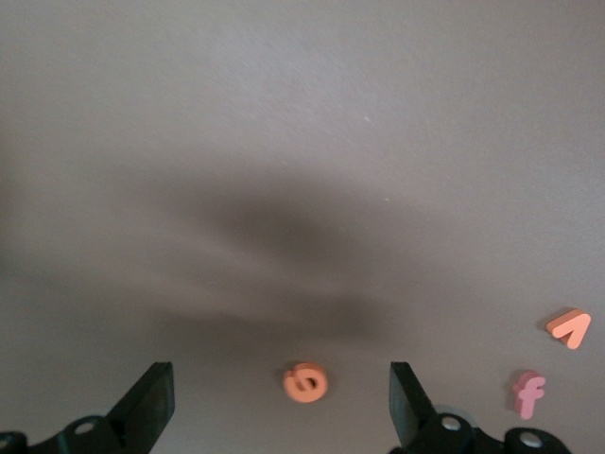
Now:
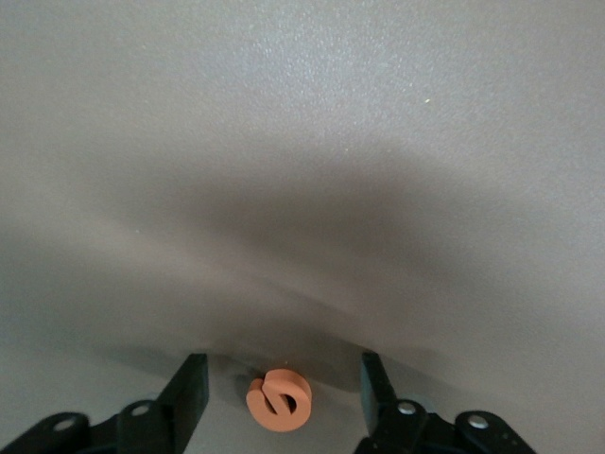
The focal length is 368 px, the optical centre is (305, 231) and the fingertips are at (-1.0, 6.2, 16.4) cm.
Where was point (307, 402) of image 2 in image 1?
[324, 382]
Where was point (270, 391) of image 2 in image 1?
[299, 376]
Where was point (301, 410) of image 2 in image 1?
[320, 387]
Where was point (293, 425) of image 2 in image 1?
[315, 396]
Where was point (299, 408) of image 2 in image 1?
[318, 386]
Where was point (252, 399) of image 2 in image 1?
[287, 383]
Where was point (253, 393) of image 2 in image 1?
[288, 379]
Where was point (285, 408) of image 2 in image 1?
[309, 386]
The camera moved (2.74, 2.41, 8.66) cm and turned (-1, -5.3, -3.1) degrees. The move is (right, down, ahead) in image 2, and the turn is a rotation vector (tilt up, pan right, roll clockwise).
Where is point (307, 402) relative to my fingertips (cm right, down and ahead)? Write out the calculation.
Match in image 1: (324, 382)
Lens distortion: small
Corrected for the turn = (324, 382) rotated by (1, 5.3, 3.1) degrees = (350, 377)
Disparity in x = 350 - 307 = 43 px
Pixels from centre = 350 - 305 = 45 px
Depth = (focal length * move right - pixels from centre * move ahead) / disparity = (368 * 2.74 - 45 * 8.66) / 43 = (1008.32 - 389.7) / 43 = 618.62 / 43 = 14.4 cm
Right of the camera = (x - centre x) * depth / focal length = (307 - 305) * 14.4 / 368 = 0.1 cm
Down from the camera = (y - centre y) * depth / focal length = (402 - 231) * 14.4 / 368 = 6.7 cm
Offset = (right, down, depth) - fingertips = (0.1, 6.7, 14.4) - (-1.0, 6.2, 16.4) = (1.1, 0.5, -2.0) cm
Would the fingertips close on that exact spot? yes
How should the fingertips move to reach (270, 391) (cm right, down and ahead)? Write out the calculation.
Match in image 1: (299, 376)
Lens distortion: small
Corrected for the turn = (299, 376) rotated by (1, 5.3, 3.1) degrees = (325, 369)
Disparity in x = 325 - 270 = 55 px
Pixels from centre = 325 - 305 = 20 px
Depth = (focal length * move right - pixels from centre * move ahead) / disparity = (368 * 2.74 - 20 * 8.66) / 55 = (1008.32 - 173.2) / 55 = 835.12 / 55 = 15.2 cm
Right of the camera = (x - centre x) * depth / focal length = (270 - 305) * 15.2 / 368 = -1.4 cm
Down from the camera = (y - centre y) * depth / focal length = (391 - 231) * 15.2 / 368 = 6.6 cm
Offset = (right, down, depth) - fingertips = (-1.4, 6.6, 15.2) - (-1.0, 6.2, 16.4) = (-0.4, 0.4, -1.2) cm
Would the fingertips close on that exact spot? yes
